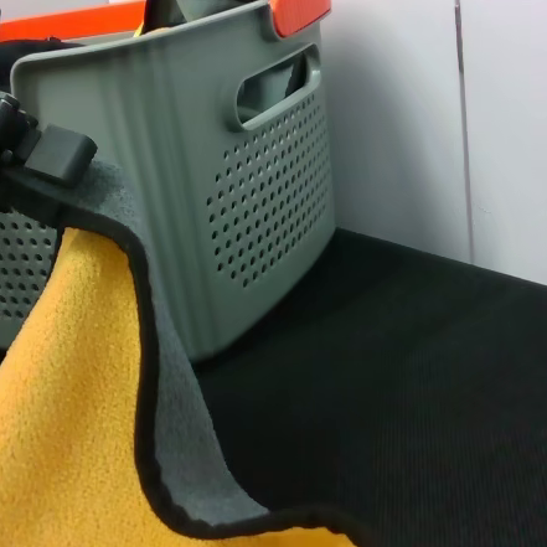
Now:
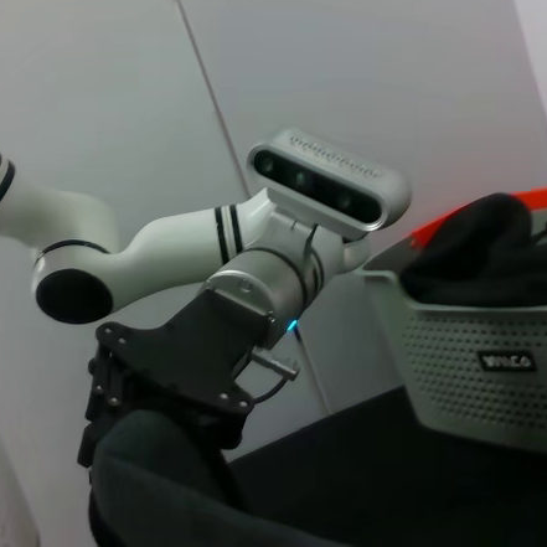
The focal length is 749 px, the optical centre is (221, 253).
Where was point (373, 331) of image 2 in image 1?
out of view
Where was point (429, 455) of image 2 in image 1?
out of view
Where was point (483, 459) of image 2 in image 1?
out of view
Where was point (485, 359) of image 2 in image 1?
out of view
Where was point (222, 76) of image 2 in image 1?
out of view
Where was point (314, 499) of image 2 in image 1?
out of view
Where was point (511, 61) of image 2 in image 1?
out of view
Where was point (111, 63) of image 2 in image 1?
out of view
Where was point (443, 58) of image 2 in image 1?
out of view
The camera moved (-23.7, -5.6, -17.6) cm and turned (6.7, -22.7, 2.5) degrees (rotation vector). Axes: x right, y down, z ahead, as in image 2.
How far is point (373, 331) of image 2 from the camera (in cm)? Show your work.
In image 1: out of view, so can't triangulate
Estimated depth ≈ 91.2 cm
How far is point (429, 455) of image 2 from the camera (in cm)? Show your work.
In image 1: out of view, so can't triangulate
Estimated depth ≈ 75.7 cm
